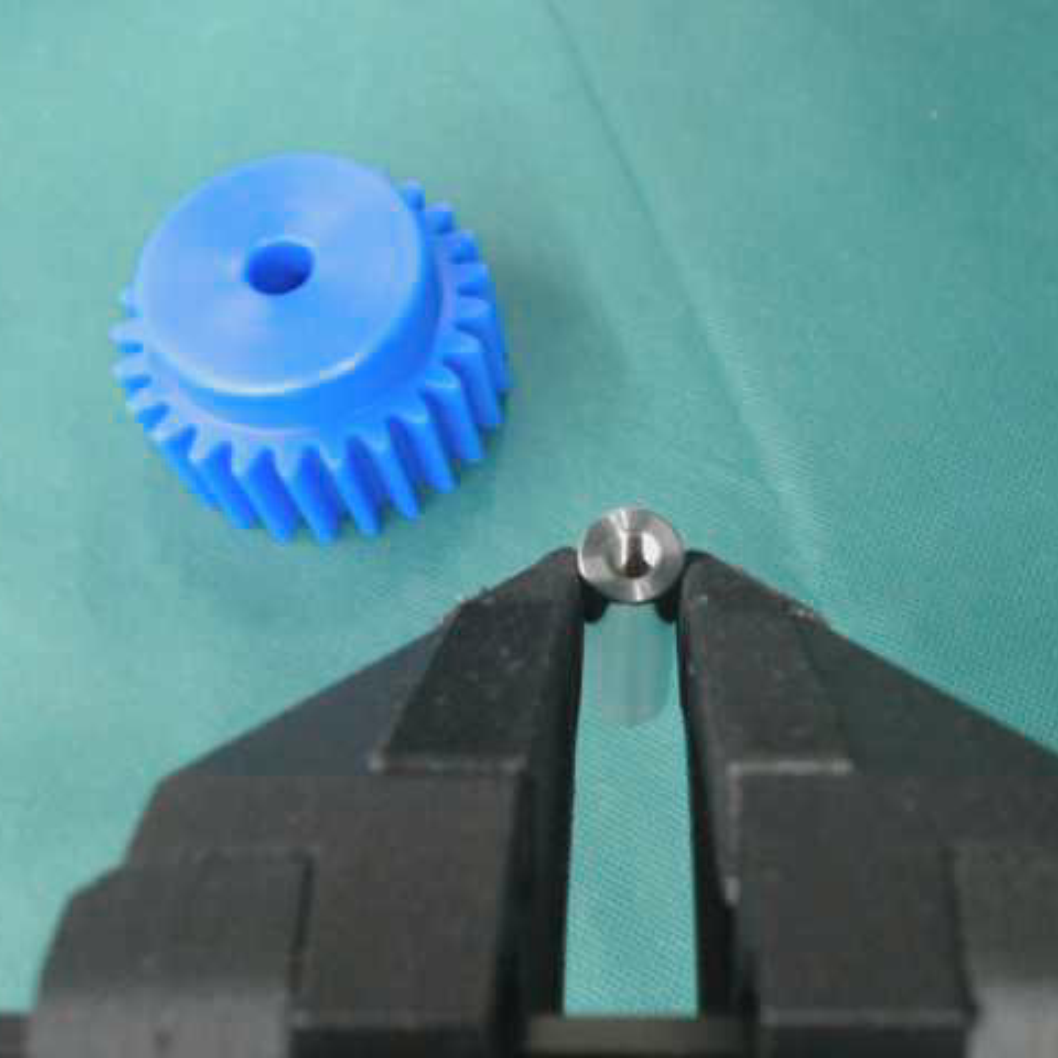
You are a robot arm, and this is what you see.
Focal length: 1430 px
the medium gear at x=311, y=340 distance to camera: 0.276 m
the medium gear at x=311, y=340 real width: 0.077 m
